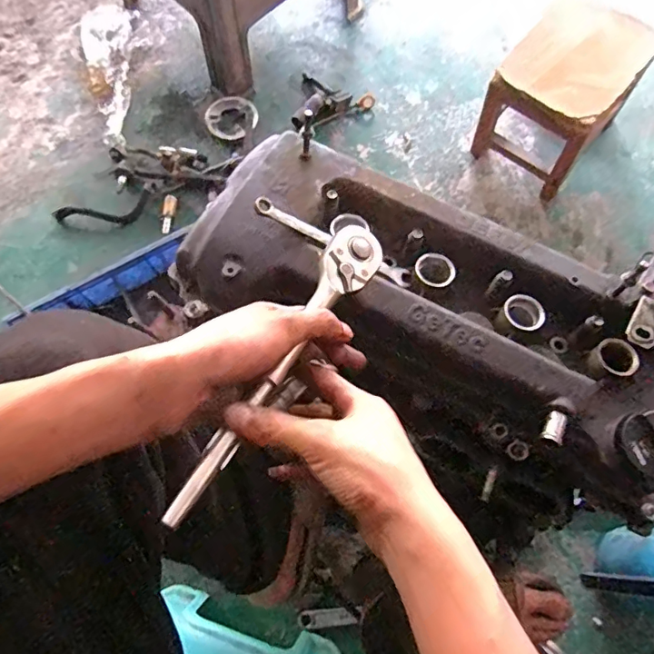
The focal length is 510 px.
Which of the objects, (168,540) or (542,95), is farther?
(542,95)

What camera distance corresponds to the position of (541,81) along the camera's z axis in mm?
1022

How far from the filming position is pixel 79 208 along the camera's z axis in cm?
119.2

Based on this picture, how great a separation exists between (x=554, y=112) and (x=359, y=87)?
0.518 meters

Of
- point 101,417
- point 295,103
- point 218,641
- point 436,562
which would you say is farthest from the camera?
point 295,103

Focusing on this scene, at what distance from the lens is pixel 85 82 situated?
4.331 ft

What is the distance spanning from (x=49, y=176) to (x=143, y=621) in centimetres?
113.0

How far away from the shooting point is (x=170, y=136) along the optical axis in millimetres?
1246

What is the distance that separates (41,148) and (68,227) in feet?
0.754

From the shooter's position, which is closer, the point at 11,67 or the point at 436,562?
the point at 436,562

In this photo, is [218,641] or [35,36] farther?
[35,36]

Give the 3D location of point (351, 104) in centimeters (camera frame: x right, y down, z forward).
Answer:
(6.1, -55.4, 128.2)

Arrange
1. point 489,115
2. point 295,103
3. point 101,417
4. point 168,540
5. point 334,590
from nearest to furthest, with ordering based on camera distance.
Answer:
point 101,417
point 168,540
point 334,590
point 489,115
point 295,103

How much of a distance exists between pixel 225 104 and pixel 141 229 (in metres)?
0.374

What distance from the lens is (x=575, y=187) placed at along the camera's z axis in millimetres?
1199

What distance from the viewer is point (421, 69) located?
1.327 m

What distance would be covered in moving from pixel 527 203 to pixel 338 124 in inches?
19.40

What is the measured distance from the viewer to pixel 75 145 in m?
1.258

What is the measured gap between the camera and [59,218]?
1.188 m

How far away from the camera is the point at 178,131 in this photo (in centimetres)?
125.6

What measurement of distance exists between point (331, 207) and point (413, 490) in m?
0.305

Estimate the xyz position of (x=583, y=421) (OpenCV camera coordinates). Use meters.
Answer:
(0.223, 0.082, 0.431)

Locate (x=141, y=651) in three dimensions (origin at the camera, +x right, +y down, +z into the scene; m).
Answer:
(-0.150, 0.263, 0.411)
